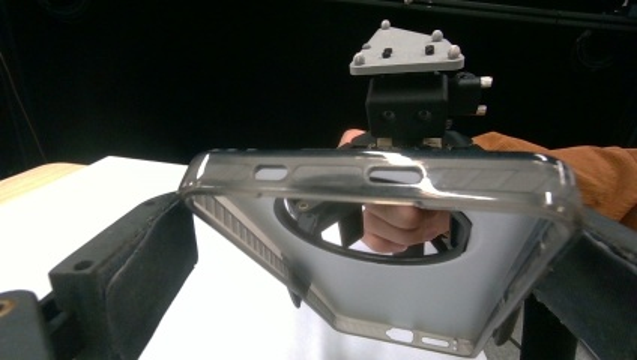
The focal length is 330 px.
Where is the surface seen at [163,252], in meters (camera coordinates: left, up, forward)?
(0.035, -0.016, 0.072)

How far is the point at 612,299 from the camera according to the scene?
0.200 feet

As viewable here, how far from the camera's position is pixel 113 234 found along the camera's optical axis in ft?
0.212

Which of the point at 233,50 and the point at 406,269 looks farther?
the point at 233,50

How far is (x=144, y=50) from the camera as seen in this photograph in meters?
1.157

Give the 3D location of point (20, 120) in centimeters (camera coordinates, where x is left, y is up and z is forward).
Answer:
(105.1, 20.9, 113.8)

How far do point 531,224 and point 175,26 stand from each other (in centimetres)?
129.1

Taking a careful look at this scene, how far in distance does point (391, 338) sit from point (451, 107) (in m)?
0.133

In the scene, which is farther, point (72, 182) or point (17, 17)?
point (17, 17)

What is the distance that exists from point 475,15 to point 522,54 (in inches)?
6.22

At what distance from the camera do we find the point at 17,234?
321mm

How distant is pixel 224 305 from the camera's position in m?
0.263

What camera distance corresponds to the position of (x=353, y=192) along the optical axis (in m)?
0.061

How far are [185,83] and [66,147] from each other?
0.587m

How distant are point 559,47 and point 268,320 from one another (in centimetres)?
93.7

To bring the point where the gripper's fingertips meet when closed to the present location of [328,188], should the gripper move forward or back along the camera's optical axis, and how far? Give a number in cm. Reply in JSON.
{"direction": "back", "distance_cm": 5.0}

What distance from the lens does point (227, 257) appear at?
32.1 cm

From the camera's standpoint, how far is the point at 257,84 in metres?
1.143

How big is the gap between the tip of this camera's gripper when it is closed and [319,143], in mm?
1078

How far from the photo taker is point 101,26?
45.05 inches

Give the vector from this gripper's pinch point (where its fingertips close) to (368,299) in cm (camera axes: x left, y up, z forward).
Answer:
(-1.4, -4.8, 3.8)

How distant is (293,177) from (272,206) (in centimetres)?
2.9

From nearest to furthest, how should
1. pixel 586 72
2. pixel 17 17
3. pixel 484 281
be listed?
pixel 484 281 → pixel 586 72 → pixel 17 17

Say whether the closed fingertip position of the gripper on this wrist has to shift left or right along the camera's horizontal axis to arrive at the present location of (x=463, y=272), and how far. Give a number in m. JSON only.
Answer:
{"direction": "right", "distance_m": 0.037}

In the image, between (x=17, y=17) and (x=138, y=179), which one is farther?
(x=17, y=17)

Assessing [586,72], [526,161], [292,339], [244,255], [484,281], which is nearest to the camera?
[526,161]

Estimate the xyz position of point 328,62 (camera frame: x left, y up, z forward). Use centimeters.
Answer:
(-3.0, 38.5, 106.2)
